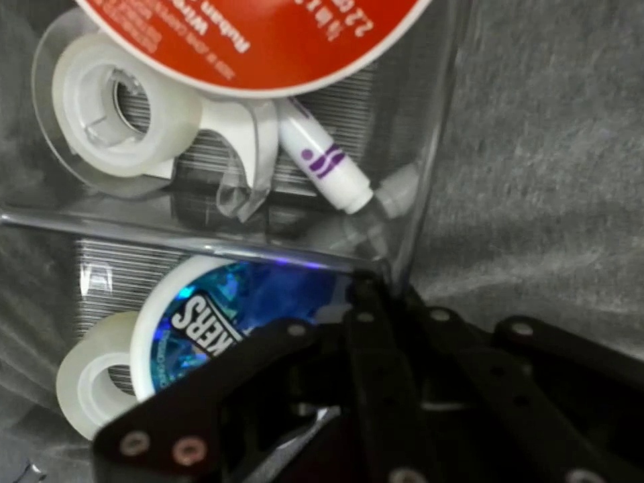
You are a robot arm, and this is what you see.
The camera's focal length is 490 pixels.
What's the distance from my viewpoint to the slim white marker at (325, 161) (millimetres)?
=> Around 170 millimetres.
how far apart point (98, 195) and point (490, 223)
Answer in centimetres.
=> The distance is about 15.7 centimetres.
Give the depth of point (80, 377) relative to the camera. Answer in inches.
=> Estimated at 7.2 inches.
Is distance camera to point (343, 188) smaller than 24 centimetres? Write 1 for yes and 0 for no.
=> 1
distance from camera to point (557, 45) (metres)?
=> Estimated at 0.189 metres.
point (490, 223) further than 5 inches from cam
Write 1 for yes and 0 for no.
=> 1
